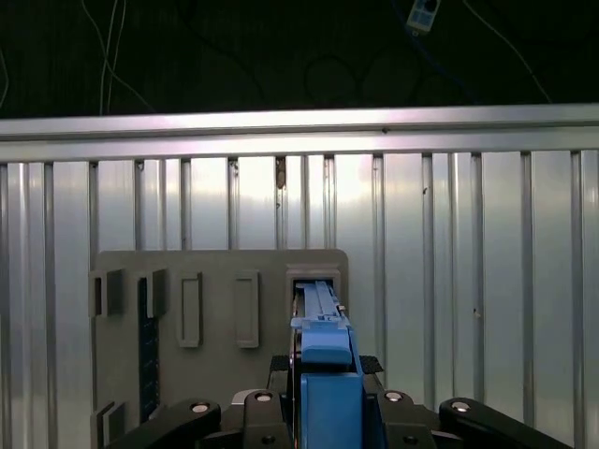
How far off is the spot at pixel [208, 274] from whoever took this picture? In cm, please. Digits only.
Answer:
29.9
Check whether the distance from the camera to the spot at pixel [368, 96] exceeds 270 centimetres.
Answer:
no
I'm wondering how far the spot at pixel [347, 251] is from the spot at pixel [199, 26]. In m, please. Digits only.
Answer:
1.118
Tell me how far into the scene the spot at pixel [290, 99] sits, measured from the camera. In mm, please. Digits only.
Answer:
1129
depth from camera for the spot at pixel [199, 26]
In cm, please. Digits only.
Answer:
114.5
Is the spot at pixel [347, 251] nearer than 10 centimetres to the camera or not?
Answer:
no
